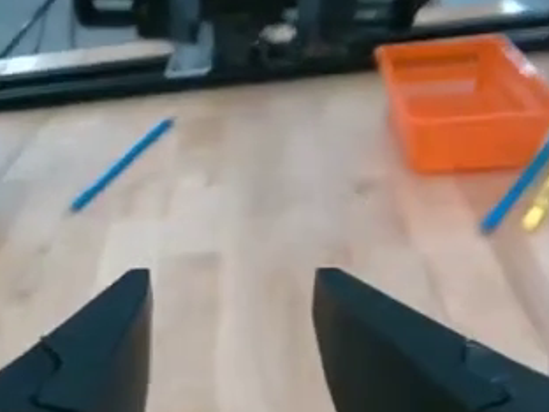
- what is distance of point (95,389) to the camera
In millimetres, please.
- Estimated at 61 millimetres.
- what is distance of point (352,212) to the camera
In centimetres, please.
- Close to 46.1 centimetres.
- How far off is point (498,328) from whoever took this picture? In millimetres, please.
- 364 millimetres, roughly.
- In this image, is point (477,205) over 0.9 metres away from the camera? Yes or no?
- No.
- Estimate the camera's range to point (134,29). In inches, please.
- Somewhere near 12.0 inches.
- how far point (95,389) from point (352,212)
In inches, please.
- About 16.1 inches, straight-line.
